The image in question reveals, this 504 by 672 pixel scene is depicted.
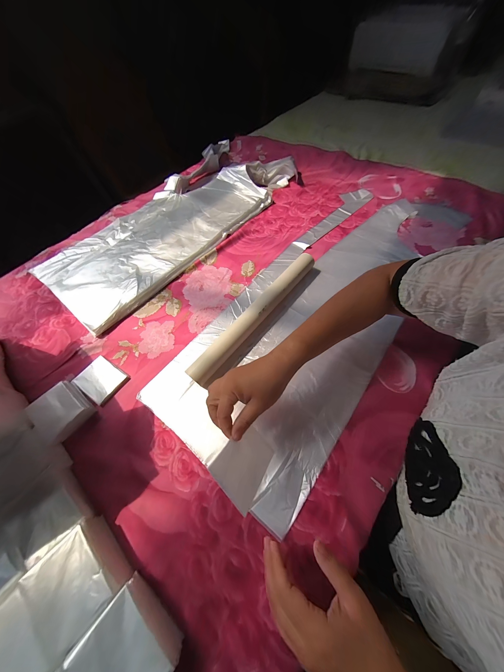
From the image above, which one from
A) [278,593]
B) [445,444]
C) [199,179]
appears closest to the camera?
[278,593]

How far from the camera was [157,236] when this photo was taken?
0.566 meters

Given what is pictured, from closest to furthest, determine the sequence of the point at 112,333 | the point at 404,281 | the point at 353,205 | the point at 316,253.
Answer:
the point at 404,281 → the point at 112,333 → the point at 316,253 → the point at 353,205

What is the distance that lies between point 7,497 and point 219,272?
49.3 cm

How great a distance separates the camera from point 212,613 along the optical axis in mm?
243

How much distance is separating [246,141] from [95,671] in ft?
3.919

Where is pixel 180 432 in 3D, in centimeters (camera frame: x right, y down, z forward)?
(-11.6, 15.6, 34.4)

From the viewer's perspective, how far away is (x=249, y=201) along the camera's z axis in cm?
61.0

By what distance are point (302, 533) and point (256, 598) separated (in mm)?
84

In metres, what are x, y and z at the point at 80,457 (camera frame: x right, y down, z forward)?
(-0.268, 0.189, 0.332)

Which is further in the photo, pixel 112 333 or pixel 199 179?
pixel 199 179

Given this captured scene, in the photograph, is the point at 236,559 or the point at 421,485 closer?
the point at 421,485

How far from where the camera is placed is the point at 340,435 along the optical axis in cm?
32.3

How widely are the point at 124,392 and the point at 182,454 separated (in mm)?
154

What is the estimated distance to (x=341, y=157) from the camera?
0.687m

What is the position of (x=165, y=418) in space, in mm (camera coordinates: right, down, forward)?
(-145, 137, 355)

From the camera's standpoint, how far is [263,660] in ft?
0.743

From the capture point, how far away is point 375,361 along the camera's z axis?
0.373 metres

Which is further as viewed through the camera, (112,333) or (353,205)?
(353,205)

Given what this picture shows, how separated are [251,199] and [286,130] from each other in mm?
491

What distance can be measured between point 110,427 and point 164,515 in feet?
0.530

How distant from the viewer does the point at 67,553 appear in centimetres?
24.6

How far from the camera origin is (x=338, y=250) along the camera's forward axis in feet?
1.679
